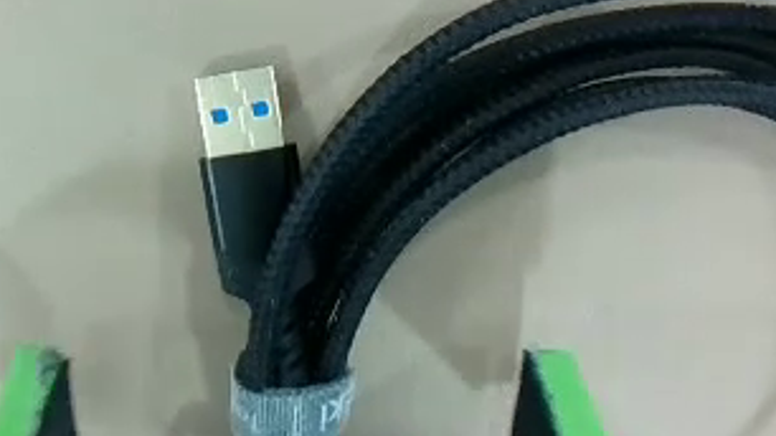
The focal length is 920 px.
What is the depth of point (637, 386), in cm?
16.1
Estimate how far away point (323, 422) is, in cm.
13.7
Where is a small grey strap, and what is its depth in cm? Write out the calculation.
Position in the image: (290, 422)
Endpoints: (231, 416), (348, 413)
Span in the image = √((348 − 231)² + (416 − 413)²) = 117 px
Actual span ≈ 1.8 cm
Depth = focal length × actual span / span in the image = 920 × 1.8 / 117 = 14.2 cm
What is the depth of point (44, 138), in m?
0.141
